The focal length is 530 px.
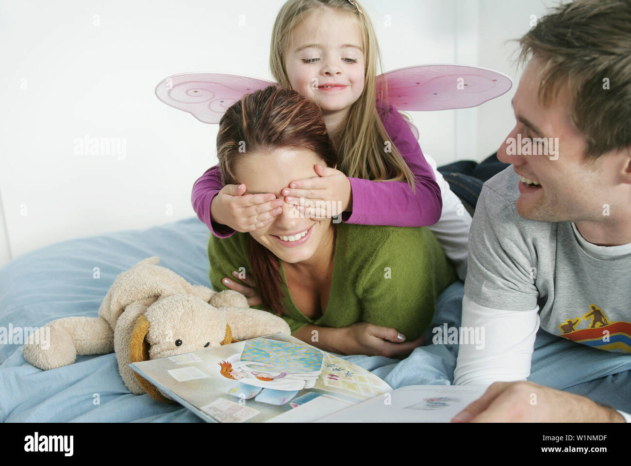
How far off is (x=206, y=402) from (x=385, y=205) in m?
0.55

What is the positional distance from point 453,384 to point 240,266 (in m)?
0.60

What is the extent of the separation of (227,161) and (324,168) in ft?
0.68

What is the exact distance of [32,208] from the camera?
2287 mm

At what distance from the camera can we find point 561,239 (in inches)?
37.5

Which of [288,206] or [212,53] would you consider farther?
[212,53]

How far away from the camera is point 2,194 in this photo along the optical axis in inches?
88.2

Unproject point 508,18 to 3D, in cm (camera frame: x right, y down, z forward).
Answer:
(95, -105, 261)

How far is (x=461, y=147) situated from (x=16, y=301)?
2325mm

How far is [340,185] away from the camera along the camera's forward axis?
1.10 metres

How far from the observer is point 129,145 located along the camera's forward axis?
94.3 inches

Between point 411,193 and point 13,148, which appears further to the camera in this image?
point 13,148

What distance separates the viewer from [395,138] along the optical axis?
134 centimetres

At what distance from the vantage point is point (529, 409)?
709 millimetres

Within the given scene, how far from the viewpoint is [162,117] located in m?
2.43

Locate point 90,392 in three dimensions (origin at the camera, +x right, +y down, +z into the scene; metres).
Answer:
(-0.43, 0.30, 1.00)

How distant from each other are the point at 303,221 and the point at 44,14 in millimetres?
1733

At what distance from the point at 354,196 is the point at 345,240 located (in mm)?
132

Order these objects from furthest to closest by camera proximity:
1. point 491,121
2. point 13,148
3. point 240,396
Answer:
point 491,121
point 13,148
point 240,396

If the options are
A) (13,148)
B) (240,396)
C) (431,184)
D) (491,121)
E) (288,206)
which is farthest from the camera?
(491,121)

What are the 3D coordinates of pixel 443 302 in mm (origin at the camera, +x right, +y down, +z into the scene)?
(323, 175, 1344)

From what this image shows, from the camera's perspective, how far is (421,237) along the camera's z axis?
1217 millimetres

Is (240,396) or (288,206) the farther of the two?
(288,206)
